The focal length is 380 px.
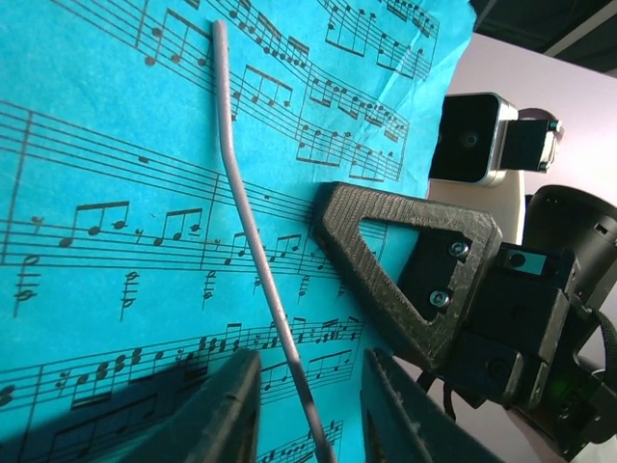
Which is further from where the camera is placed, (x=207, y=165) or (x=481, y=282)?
(x=481, y=282)

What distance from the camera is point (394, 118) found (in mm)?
130

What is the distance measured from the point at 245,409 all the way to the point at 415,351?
0.078 m

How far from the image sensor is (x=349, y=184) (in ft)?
0.369

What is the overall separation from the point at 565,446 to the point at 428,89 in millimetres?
238

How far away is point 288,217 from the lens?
0.105 m

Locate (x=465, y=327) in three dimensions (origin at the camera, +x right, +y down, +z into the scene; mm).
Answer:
(61, 36, 143)

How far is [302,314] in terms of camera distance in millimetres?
116

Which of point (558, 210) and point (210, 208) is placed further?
point (558, 210)

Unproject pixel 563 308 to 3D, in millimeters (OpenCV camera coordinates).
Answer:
(97, 28, 140)

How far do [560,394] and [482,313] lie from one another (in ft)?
0.431

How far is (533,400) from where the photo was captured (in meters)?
0.132

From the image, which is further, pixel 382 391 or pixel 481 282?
pixel 481 282

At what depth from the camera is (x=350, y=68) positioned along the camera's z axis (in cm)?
11.3

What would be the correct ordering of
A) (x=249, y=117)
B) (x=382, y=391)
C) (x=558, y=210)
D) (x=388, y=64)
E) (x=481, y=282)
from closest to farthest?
1. (x=382, y=391)
2. (x=249, y=117)
3. (x=388, y=64)
4. (x=481, y=282)
5. (x=558, y=210)

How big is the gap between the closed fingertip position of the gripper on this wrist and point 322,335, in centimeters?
2.9

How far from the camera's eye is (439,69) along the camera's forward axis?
0.142m

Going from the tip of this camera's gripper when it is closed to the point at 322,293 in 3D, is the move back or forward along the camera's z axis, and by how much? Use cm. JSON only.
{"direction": "forward", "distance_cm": 2.5}

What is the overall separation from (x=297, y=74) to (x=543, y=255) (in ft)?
0.386

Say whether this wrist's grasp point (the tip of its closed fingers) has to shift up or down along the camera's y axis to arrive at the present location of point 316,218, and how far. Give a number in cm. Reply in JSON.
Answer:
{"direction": "up", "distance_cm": 3.9}

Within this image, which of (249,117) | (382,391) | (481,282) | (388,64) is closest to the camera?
(382,391)

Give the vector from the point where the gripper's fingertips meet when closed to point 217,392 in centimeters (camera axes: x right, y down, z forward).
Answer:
(-1.7, -0.6, -2.7)

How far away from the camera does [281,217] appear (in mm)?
103

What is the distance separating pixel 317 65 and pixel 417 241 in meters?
0.079

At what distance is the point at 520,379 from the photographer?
0.430 ft

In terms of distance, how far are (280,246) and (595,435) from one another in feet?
0.783

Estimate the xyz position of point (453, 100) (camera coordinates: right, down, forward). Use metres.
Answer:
(0.070, -0.062, 0.177)
